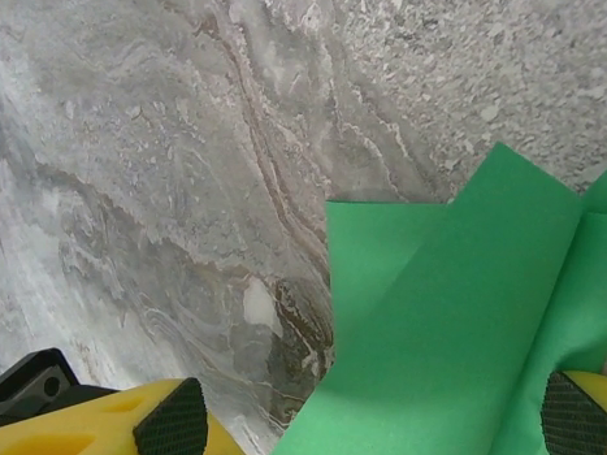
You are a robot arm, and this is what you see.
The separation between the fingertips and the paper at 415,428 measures 0.3 in.
